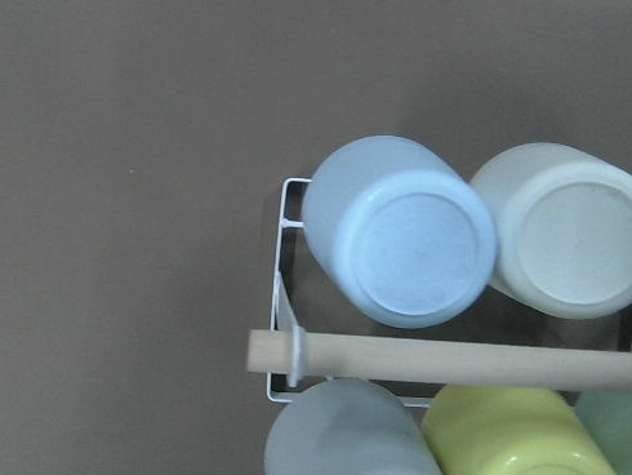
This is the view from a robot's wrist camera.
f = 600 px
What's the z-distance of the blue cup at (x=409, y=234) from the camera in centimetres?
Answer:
about 23.7 cm
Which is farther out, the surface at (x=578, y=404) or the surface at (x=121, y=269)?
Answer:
the surface at (x=121, y=269)
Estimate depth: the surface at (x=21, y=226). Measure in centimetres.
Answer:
about 34.9 cm
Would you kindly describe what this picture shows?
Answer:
Several pastel-coloured cups sit upside down around a white wire rack with a pale wooden rod, on a plain dark grey surface.
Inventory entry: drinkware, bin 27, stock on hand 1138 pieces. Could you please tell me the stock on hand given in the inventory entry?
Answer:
The stock on hand is 1138 pieces.
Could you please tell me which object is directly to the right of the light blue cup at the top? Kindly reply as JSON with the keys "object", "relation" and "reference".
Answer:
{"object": "whitish cup", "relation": "next to, on the right", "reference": "light blue cup"}
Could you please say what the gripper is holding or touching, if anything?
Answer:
Nothing visible; no gripper in view
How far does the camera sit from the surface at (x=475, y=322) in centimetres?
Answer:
about 37.5 cm
